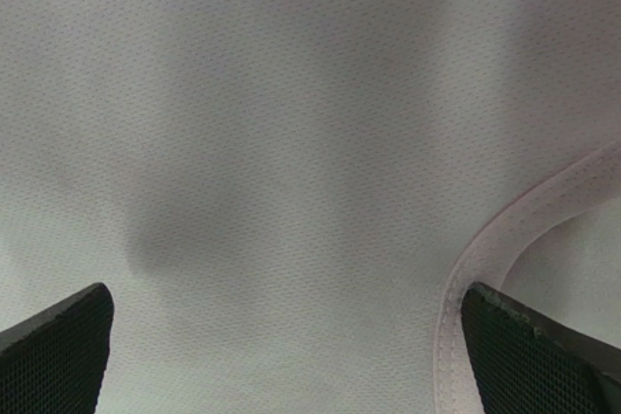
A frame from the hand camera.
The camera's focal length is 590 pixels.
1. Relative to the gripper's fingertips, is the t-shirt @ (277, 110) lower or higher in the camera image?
higher
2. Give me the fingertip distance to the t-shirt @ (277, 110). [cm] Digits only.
4.5
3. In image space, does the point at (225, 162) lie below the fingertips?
no
